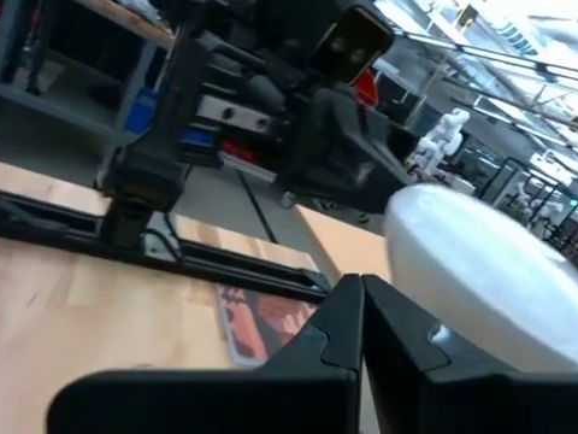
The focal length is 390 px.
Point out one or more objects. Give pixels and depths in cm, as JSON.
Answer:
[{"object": "dome", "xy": [501, 283], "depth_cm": 11.1}]

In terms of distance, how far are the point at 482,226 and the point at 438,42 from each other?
5.437 metres

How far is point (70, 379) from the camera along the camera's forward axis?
0.365 metres

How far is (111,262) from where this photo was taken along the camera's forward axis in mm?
527

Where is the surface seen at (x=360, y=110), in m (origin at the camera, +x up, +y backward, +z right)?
(0.061, -0.222, 0.042)

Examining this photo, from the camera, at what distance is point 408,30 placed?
189.08 inches

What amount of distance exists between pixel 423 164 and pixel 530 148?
2556 mm

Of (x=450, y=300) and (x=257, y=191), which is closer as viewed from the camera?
(x=450, y=300)

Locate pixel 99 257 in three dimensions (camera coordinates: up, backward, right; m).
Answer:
(-0.052, -0.523, -0.243)

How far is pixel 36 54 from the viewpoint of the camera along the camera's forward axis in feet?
7.870

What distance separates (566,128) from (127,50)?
482.0 centimetres

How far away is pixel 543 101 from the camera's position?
459.2cm

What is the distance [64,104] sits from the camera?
217.7cm

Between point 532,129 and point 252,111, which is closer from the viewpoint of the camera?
point 252,111

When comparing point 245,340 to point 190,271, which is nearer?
point 245,340

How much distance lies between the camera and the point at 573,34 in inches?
147.88

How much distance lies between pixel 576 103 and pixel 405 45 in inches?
86.61

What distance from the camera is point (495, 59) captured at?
4563 millimetres
